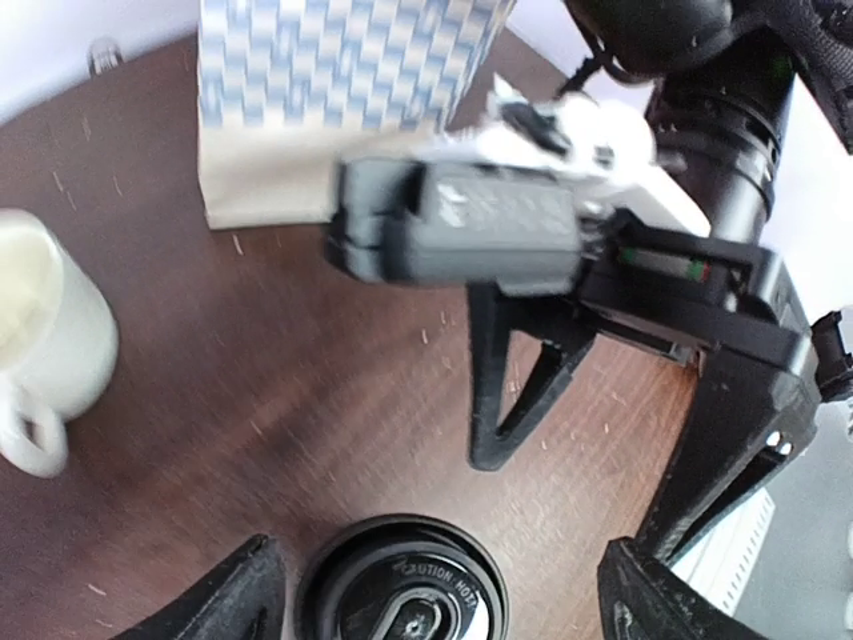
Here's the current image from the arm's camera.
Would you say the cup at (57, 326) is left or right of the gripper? left
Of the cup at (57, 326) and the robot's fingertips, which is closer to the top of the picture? the cup at (57, 326)
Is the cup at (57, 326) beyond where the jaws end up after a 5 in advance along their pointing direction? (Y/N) N
